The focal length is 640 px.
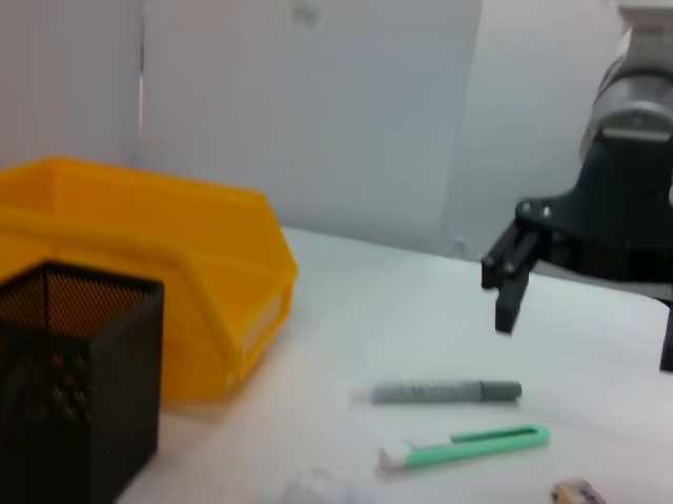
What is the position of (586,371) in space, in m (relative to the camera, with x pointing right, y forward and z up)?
(0.215, 0.540, -0.098)

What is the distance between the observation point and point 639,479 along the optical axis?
408 millimetres

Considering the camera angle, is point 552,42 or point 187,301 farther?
point 552,42

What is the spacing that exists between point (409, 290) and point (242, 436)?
11.95 inches

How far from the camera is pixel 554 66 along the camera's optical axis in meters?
2.460

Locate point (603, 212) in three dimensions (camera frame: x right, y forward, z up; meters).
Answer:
(0.134, 0.315, 0.021)

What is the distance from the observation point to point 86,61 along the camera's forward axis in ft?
2.115

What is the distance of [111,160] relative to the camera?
0.770 metres

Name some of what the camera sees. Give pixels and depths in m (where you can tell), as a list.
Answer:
- black pen holder [74,368]: 0.285 m
- yellow trash can [159,273]

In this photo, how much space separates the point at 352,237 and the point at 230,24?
0.992 ft

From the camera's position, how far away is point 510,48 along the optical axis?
2.473 m

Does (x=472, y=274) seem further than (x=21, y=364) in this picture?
Yes

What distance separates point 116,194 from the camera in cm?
51.5

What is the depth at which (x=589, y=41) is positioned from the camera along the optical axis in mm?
2400

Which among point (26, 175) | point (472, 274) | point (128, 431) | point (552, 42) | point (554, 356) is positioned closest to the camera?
point (128, 431)

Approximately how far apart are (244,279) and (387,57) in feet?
1.240

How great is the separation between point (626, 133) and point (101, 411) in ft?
1.010

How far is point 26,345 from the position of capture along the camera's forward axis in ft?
0.940
